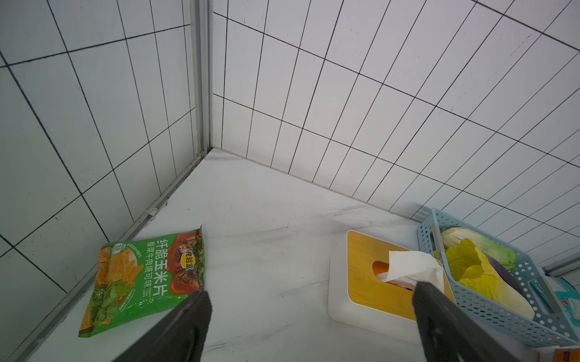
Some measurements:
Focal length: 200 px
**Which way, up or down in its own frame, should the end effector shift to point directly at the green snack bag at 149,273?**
Down.

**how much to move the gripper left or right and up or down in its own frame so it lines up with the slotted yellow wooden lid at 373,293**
Right: 11.7 centimetres; down: 20.8 centimetres.

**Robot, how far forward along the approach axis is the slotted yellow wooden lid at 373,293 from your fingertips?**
15.3 centimetres.

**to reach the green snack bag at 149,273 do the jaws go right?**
No.

